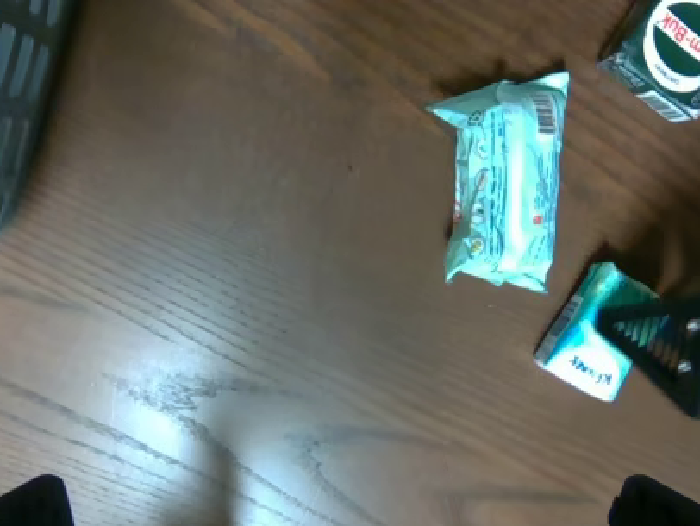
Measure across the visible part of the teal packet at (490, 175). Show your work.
Actual size ≈ 10.6 cm
Opposite edges: (482, 278), (499, 84)
Size in the image = √((499 - 482)² + (278 - 84)²) = 195 px
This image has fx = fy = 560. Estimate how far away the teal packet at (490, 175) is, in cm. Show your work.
Depth = focal length × actual size / size in the image = 560 × 10.6 / 195 = 30.4 cm
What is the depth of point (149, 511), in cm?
37.3
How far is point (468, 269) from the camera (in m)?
0.33
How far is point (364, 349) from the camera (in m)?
0.36
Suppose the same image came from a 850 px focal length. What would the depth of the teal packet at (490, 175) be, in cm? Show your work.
Depth = focal length × actual size / size in the image = 850 × 10.6 / 195 = 46.2 cm
